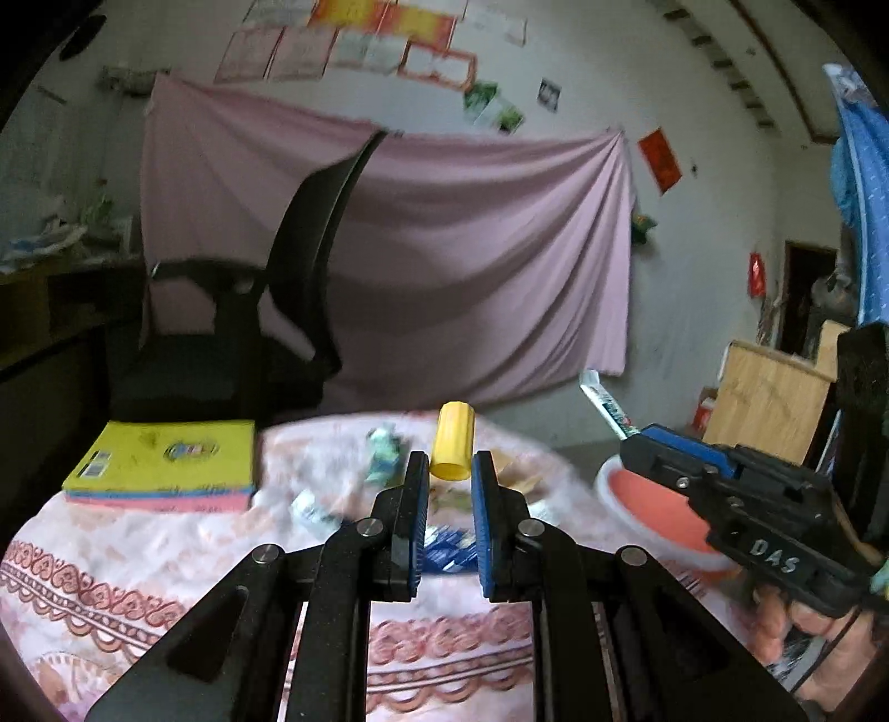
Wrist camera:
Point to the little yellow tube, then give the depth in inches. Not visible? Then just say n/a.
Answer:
(456, 440), 5 inches
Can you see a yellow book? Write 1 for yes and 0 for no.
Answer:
1
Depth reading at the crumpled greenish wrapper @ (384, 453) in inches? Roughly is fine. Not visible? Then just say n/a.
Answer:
12 inches
